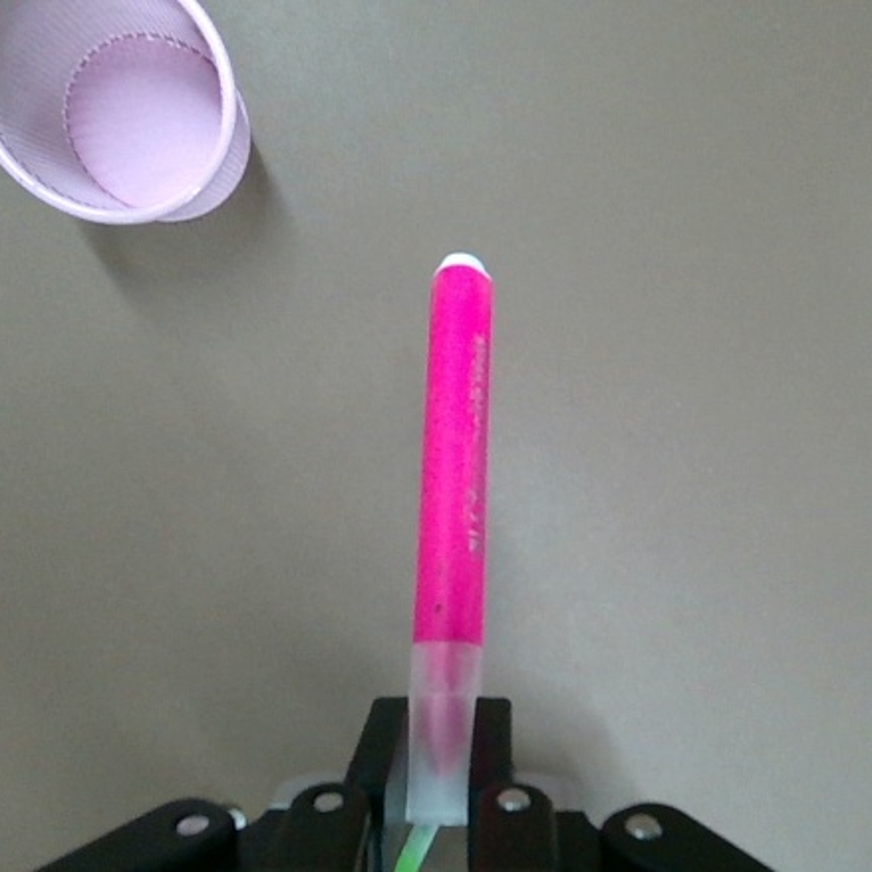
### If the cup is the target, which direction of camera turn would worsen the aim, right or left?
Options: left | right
right

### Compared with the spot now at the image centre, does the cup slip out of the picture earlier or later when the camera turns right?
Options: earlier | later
earlier

